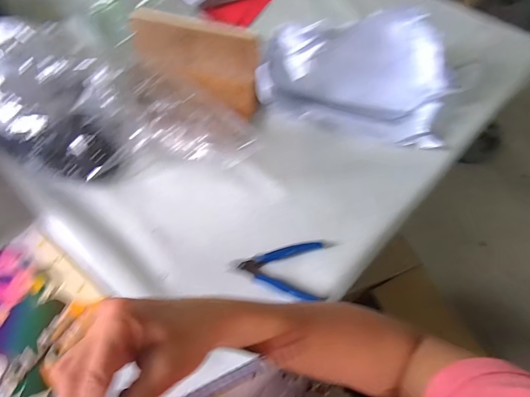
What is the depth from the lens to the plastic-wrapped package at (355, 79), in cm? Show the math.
Opposite edges: (256, 81), (453, 81)
Physical size across the line of sight ≈ 31.4 cm
Apparent size = 453 - 256 = 197 px
Focal length ≈ 360 px
Depth = focal length × physical size / apparent size = 360 × 31.4 / 197 = 57.4 cm
